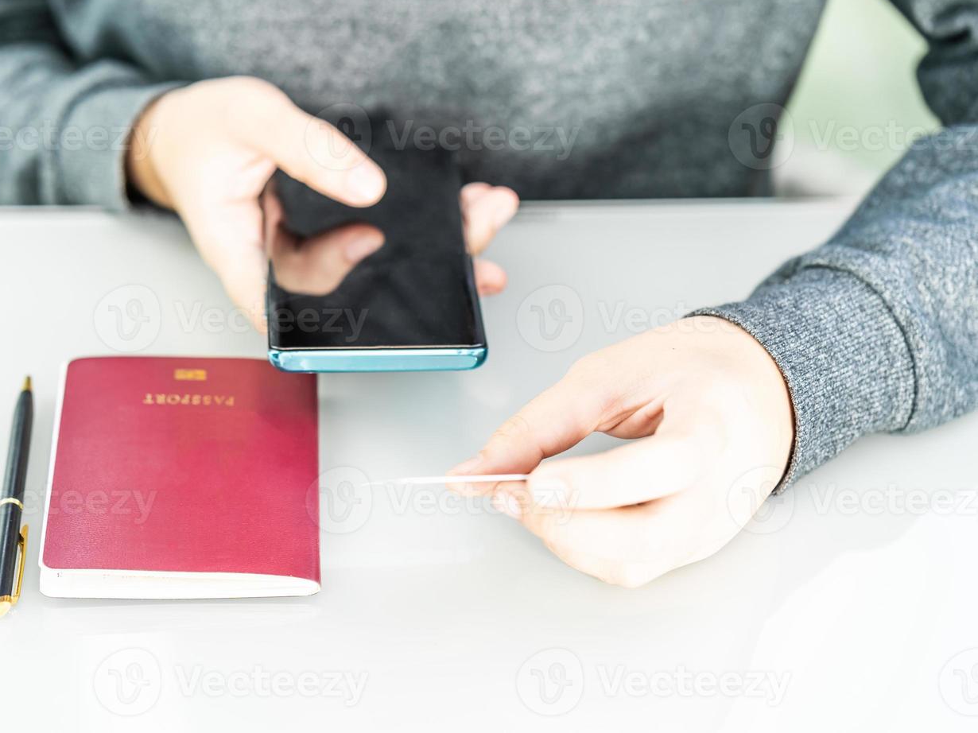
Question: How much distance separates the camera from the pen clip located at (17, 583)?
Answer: 463 mm.

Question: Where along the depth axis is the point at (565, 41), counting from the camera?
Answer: 654 mm.

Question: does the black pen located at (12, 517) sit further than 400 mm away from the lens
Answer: Yep.

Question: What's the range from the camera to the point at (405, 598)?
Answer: 468 mm.

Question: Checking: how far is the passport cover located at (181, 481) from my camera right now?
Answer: 483 mm.

